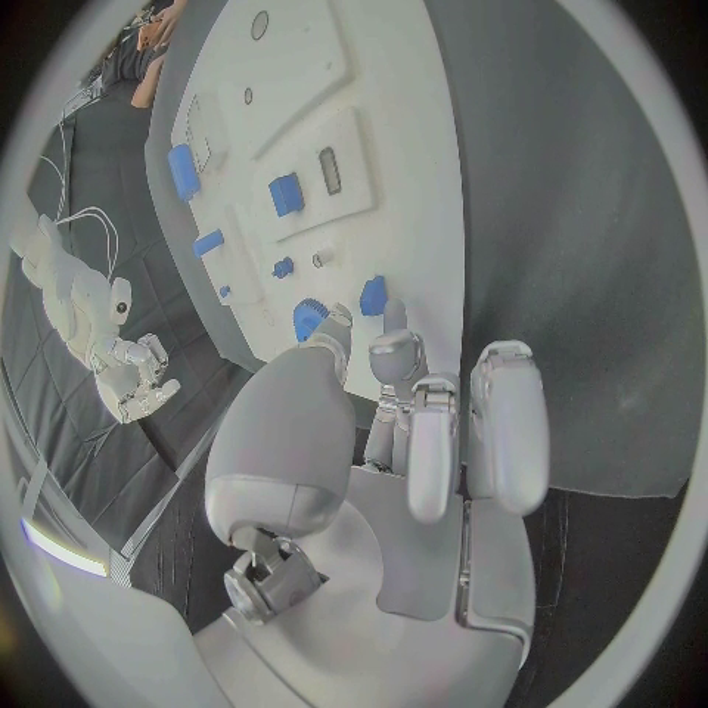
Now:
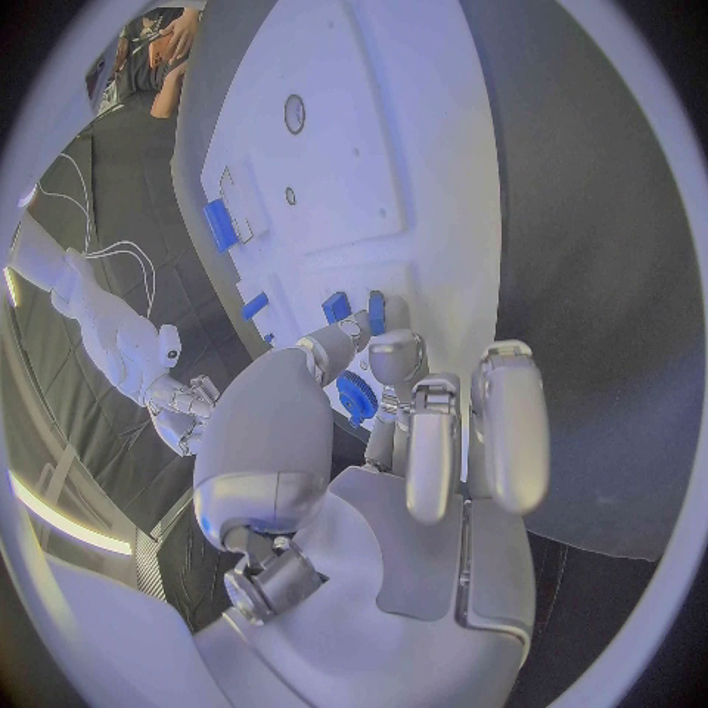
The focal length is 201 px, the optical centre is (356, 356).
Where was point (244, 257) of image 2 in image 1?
[203, 202]
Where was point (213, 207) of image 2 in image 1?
[177, 151]
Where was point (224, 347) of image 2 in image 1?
[192, 347]
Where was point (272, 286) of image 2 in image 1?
[228, 221]
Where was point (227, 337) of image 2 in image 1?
[195, 336]
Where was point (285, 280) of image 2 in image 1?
[240, 206]
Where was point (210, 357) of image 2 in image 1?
[177, 357]
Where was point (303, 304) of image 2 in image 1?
[256, 227]
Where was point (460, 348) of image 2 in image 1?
[424, 192]
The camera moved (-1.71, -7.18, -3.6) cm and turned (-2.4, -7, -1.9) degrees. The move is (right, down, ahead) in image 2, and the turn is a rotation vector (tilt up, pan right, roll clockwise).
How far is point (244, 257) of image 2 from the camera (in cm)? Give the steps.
Match in image 1: (203, 202)
Lens distortion: too large to triangulate
Estimated depth ≈ 26.7 cm
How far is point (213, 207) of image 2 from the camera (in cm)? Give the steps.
Match in image 1: (177, 151)
Lens distortion: too large to triangulate
Estimated depth ≈ 20.5 cm
